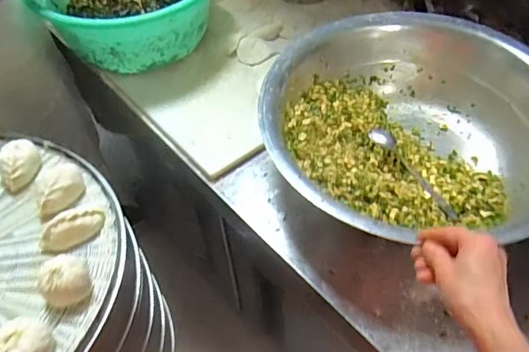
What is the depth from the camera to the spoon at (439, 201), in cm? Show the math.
Edge pixels: (372, 129), (457, 216)
Real span across the line of sight ≈ 19.7 cm
Span in pixels = √((457 − 372)² + (216 − 129)²) = 122 px
Focal length ≈ 460 px
Distance from the camera = focal length × real span / span in pixels = 460 × 19.7 / 122 = 74.3 cm
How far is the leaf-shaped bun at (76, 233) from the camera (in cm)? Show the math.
Edge pixels: (40, 242), (105, 213)
Real span across the line of sight ≈ 10.6 cm
Span in pixels = √((105 − 40)² + (242 − 213)²) = 71 px
Distance from the camera = focal length × real span / span in pixels = 460 × 10.6 / 71 = 68.7 cm
